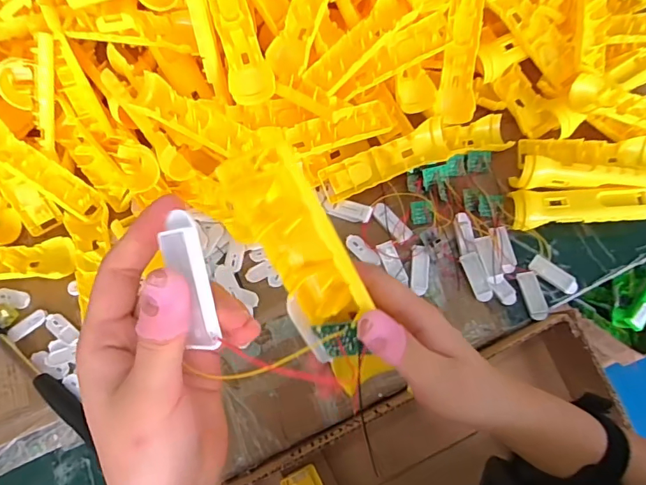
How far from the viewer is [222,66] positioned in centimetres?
54.4

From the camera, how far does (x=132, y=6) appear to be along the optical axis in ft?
1.823

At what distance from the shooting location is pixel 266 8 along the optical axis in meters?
0.557

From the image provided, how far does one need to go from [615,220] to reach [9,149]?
726 mm

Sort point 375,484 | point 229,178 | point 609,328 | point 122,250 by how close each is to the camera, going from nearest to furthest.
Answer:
point 122,250, point 229,178, point 375,484, point 609,328

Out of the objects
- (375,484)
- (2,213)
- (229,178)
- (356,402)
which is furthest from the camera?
(2,213)

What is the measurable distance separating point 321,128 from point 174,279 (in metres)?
0.386

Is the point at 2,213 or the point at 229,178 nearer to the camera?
the point at 229,178

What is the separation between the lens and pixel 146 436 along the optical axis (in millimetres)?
172

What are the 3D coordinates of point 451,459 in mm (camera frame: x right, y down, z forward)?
(153, 258, 496)

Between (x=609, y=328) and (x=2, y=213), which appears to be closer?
(x=2, y=213)

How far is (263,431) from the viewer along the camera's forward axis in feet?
1.467

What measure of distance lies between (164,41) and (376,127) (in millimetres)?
267

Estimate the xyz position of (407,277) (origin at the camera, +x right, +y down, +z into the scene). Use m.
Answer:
(0.099, 0.044, 0.516)

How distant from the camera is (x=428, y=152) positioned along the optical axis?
1.824 ft

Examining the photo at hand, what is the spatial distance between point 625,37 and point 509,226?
0.318 meters

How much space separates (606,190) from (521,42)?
22.0 centimetres

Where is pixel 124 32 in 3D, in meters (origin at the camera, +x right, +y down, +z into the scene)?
(-0.235, -0.242, 0.560)

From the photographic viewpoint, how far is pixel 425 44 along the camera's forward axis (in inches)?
21.52

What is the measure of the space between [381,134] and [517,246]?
21.8 cm

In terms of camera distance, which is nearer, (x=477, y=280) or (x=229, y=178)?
(x=229, y=178)

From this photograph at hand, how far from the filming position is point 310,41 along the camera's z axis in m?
0.541

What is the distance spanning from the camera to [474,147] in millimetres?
581
